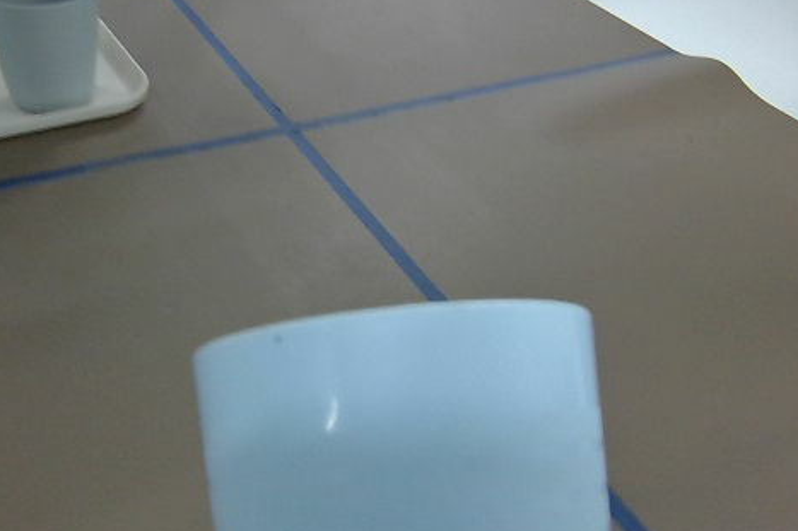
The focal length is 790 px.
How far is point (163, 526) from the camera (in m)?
0.316
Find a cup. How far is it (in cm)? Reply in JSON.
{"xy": [407, 472], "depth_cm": 10.7}
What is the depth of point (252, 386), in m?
0.118
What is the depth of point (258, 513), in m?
0.116
